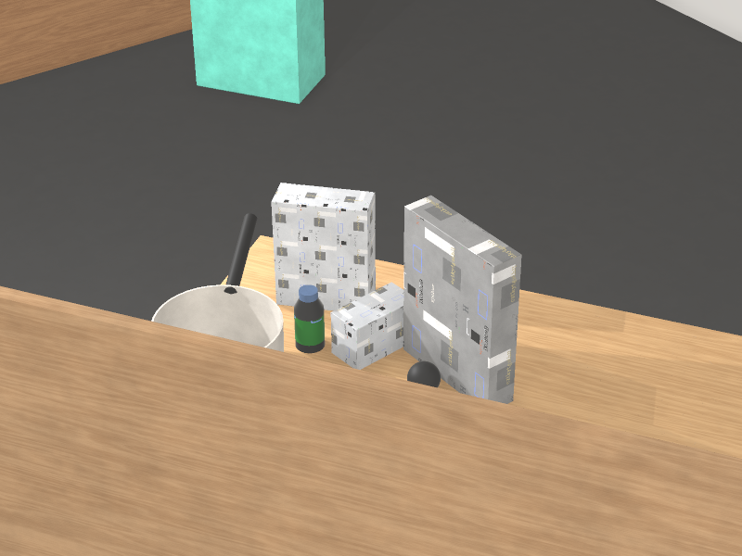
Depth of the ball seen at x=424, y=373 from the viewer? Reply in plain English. The camera is 2.36 m from the ball seen at x=424, y=373.
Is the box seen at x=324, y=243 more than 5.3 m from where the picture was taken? No
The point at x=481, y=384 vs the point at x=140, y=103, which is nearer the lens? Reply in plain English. The point at x=481, y=384.
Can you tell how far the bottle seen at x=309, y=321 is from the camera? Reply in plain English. The bottle seen at x=309, y=321 sits about 2.44 m away.
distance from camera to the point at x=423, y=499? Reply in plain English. That's 1.70 m.
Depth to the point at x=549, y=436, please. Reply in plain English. Around 1.58 m.
